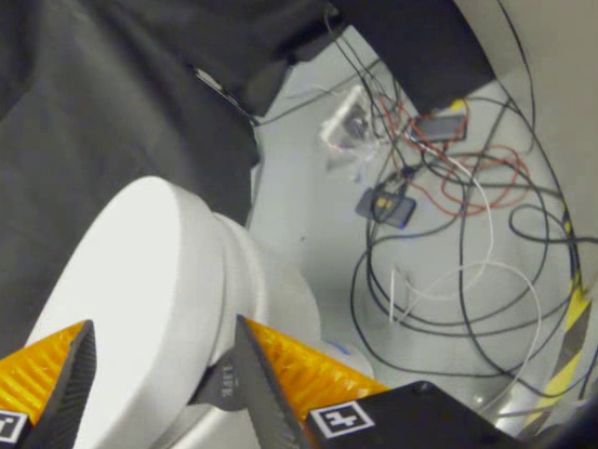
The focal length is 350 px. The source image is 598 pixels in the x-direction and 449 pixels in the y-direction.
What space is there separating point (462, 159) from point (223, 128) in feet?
2.23

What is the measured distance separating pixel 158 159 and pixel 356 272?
21.35 inches

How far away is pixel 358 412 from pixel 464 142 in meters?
0.50

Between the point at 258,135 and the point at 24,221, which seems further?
the point at 258,135

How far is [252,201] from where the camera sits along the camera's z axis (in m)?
0.85

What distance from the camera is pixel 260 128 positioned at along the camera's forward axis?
1.01m

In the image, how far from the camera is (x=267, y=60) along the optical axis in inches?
34.43

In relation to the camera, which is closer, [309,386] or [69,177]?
[309,386]

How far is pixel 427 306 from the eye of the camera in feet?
1.35

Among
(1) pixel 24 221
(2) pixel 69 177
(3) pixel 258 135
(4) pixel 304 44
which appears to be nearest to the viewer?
(1) pixel 24 221

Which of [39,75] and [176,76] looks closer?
[39,75]

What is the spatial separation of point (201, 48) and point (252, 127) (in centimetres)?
31.6

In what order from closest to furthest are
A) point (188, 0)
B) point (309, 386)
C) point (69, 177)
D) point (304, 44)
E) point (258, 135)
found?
point (309, 386) → point (69, 177) → point (188, 0) → point (304, 44) → point (258, 135)

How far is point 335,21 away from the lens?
2.548ft

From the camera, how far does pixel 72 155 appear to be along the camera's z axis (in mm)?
594

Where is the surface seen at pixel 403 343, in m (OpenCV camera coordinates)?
(0.142, 0.165, 0.407)

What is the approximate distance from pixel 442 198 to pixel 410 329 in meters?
0.20

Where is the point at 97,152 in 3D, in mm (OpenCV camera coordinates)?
(-415, -174, 640)

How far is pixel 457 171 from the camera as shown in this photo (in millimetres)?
472

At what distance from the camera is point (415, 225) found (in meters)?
0.49

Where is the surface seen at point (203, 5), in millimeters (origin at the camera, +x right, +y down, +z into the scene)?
(-195, -647, 732)

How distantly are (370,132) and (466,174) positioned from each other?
23.0 cm

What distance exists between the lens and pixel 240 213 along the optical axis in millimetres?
894
